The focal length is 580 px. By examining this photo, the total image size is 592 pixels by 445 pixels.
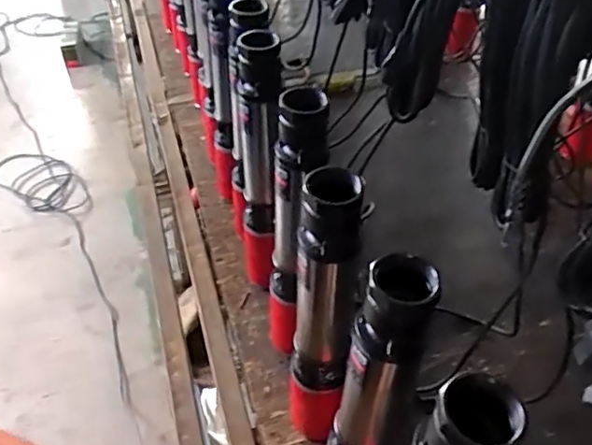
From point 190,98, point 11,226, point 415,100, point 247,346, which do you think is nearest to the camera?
point 415,100

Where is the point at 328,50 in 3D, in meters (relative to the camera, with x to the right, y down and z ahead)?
(0.078, -0.416, 1.416)

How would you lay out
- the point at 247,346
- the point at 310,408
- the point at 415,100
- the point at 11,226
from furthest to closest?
the point at 11,226 > the point at 247,346 > the point at 310,408 > the point at 415,100

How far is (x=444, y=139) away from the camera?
4.204 feet

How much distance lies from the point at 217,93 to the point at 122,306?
1.156 metres

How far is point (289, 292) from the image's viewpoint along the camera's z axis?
2.630 ft

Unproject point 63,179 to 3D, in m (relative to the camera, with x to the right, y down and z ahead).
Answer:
(-0.965, -0.176, 2.396)

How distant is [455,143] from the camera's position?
127.7 centimetres

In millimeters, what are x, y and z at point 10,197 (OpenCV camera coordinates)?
(-1166, -101, 2350)

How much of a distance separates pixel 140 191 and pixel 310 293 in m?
0.751

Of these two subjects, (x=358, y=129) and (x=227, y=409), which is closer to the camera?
(x=227, y=409)

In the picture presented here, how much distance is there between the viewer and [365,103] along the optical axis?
1.148m

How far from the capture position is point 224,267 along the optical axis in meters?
1.055

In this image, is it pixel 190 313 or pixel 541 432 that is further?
pixel 190 313

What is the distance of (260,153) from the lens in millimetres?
843

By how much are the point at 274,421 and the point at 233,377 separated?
0.095 metres

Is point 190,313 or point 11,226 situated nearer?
point 190,313

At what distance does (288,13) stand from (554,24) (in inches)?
55.74

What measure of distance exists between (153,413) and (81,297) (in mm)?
495

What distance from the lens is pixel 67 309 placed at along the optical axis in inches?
75.77

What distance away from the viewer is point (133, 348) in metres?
1.849

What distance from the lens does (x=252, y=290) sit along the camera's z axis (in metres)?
1.011

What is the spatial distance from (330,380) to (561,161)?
774 mm
